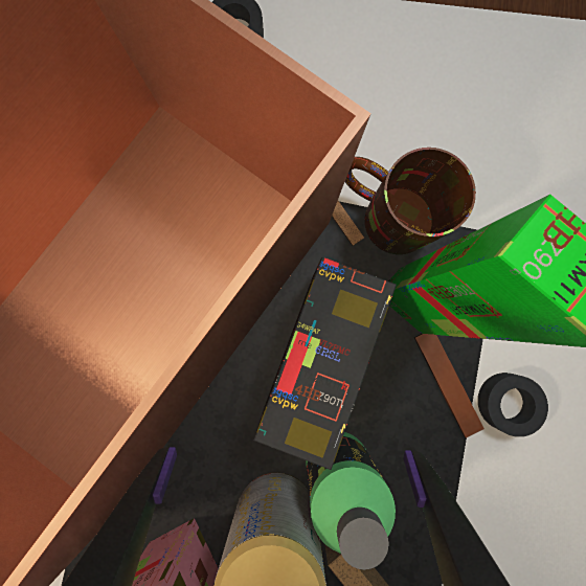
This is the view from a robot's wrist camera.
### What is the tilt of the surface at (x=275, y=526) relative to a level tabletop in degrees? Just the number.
90

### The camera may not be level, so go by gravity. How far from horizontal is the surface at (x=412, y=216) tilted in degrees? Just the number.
0

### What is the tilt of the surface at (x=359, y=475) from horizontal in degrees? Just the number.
56

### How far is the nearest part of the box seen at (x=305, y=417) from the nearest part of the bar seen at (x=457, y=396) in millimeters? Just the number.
57

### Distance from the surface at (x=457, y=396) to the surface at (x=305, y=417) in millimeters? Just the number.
179

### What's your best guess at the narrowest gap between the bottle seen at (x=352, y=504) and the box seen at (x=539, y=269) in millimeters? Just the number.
118

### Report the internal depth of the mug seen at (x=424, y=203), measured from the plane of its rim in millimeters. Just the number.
81

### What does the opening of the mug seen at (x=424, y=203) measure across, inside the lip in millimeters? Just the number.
67

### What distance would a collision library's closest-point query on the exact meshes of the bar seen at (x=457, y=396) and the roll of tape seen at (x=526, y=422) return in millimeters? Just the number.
5

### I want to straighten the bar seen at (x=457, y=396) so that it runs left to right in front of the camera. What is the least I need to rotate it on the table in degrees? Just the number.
64

